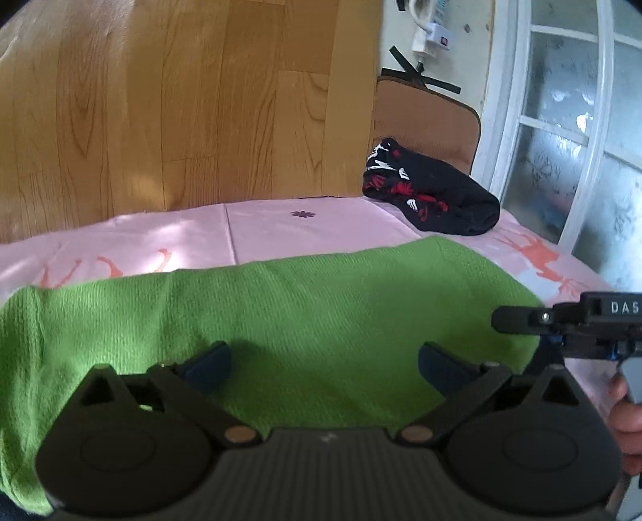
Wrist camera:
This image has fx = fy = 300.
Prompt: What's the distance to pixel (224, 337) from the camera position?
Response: Somewhere near 15.0 centimetres.

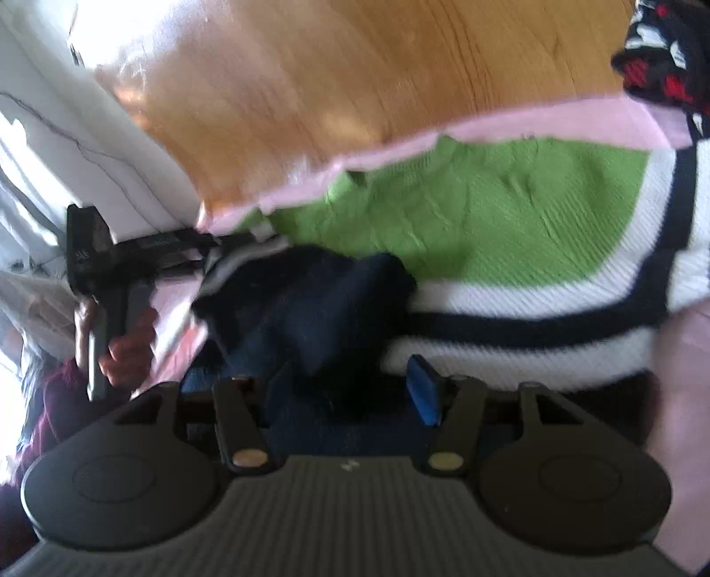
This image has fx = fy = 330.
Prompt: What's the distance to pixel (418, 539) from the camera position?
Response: Somewhere near 3.7 centimetres.

